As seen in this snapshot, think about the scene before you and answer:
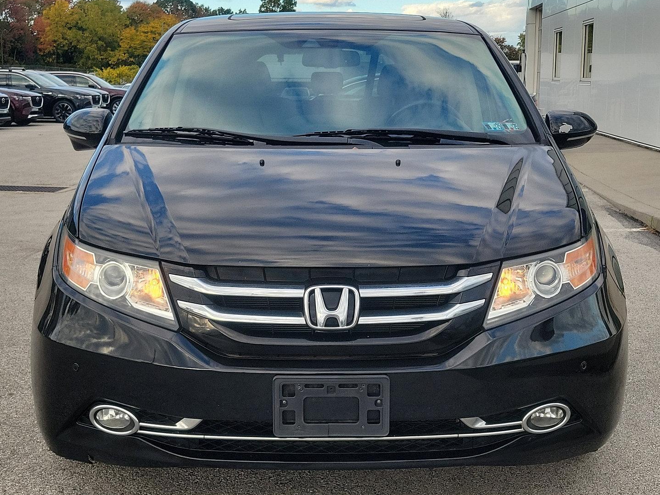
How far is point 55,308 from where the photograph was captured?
255 cm

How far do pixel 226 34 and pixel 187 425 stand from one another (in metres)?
2.09

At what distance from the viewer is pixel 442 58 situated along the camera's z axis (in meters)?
3.79

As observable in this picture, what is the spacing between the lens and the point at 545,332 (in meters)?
2.46

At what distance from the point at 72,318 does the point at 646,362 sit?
2.88 metres

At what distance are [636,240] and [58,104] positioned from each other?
74.0 ft

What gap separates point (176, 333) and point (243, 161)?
33.7 inches

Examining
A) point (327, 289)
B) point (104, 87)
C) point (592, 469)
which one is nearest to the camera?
point (327, 289)

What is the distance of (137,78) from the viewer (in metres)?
3.68

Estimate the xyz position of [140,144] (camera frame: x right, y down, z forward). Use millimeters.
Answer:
(-729, -397, 3286)

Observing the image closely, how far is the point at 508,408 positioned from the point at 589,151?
45.5 feet

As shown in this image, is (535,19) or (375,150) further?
(535,19)

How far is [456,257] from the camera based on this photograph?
244cm

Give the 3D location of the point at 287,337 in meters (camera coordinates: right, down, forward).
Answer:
(-0.12, 0.25, 2.39)

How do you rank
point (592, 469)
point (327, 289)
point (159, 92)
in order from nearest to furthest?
point (327, 289) → point (592, 469) → point (159, 92)

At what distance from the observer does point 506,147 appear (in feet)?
10.7

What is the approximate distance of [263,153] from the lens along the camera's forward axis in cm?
313

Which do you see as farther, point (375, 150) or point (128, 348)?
point (375, 150)

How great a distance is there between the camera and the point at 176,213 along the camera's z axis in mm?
2652

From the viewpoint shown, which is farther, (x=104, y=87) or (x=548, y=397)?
(x=104, y=87)

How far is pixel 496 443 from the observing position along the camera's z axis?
98.9 inches

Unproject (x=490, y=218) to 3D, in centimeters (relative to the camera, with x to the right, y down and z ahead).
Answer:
(49, -9, 263)

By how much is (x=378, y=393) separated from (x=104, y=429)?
2.67 feet
